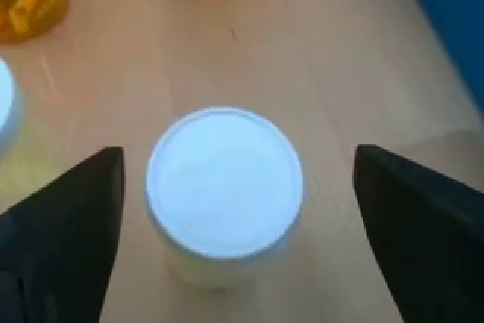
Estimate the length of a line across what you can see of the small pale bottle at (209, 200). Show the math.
Real size: about 2.6 cm
Opposite edges: (153, 223), (301, 164)
Size in pixels = sqrt((301 - 153)^2 + (223 - 164)^2) = 159 px
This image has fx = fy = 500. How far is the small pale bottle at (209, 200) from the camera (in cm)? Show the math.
Depth = focal length * real size / size in pixels = 500 * 2.6 / 159 = 8.2 cm
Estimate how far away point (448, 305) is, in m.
0.077
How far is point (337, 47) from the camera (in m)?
0.169
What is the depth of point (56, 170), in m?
0.145
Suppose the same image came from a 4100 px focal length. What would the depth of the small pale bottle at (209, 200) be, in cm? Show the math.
Depth = focal length * real size / size in pixels = 4100 * 2.6 / 159 = 67.0 cm
